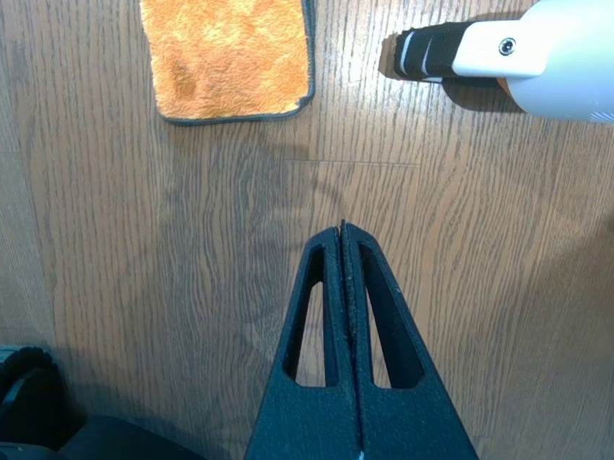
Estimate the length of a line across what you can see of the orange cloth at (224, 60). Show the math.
Real size ≈ 13.7 cm
Edge pixels: (151, 60), (308, 60)
Apparent size = 308 - 151 = 157 px
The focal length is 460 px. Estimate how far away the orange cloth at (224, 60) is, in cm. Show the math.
Distance = focal length * real size / apparent size = 460 * 13.7 / 157 = 40.1 cm
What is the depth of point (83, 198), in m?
0.449
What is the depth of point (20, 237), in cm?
46.7
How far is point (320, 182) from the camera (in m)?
0.434
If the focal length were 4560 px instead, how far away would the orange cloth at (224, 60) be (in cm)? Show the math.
Distance = focal length * real size / apparent size = 4560 * 13.7 / 157 = 397.9 cm
